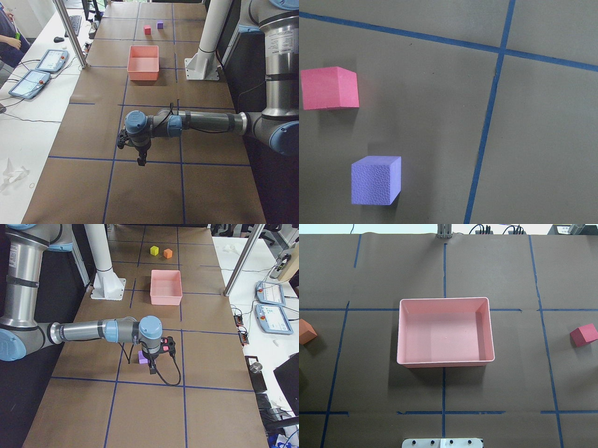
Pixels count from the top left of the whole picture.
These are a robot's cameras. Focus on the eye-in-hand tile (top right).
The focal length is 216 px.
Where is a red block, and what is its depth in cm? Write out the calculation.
Position in the image: (330, 87)
Opposite edges: (328, 67), (330, 108)
Size in pixels = sqrt((330 - 328)^2 + (108 - 67)^2) = 41 px
True size: about 6.3 cm
Depth = focal length * true size / size in pixels = 216 * 6.3 / 41 = 33.2 cm
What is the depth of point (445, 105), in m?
0.378
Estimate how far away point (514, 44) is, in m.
0.373
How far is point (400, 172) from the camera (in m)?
0.376
